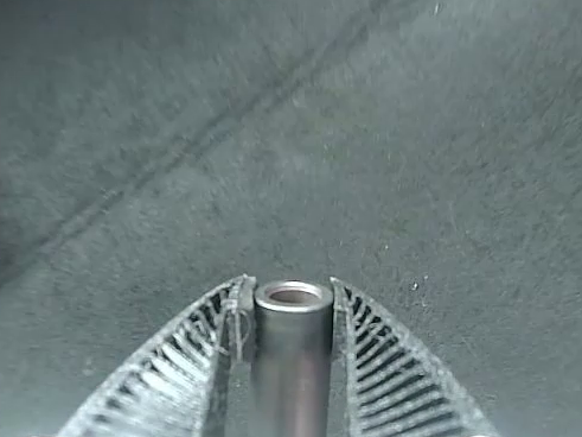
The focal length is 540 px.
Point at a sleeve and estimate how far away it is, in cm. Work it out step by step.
Location: (292, 391)
Opposite edges: (252, 366), (330, 370)
Apparent span = √((330 - 252)² + (370 - 366)²) = 78 px
Physical span ≈ 1.8 cm
Depth = focal length · physical span / apparent span = 540 · 1.8 / 78 = 12.5 cm
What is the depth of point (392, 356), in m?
0.103
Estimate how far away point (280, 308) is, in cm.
11.7
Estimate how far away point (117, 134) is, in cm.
26.3
